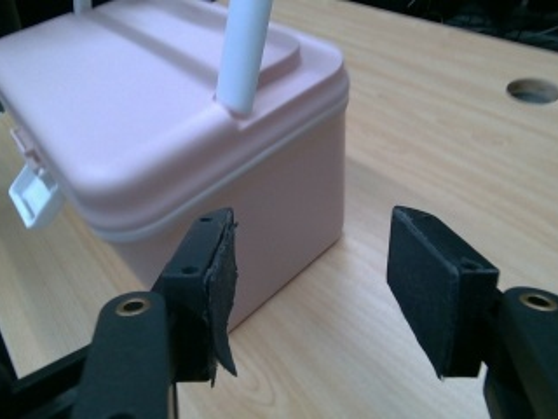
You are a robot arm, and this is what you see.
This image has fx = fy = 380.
Please tell me the depth of the spot at pixel (278, 157) as seen from the camera. Answer in mm.
194 mm.

Please tell me the depth of the spot at pixel (527, 274) as seen from the camera. Answer in mm.
262 mm.

Please tell me the depth of the spot at pixel (265, 117) as seen from the camera. Answer in mm.
179 mm.

Please tell me the depth of the spot at pixel (147, 37) as seen from the camera. Answer in mm.
226 mm.

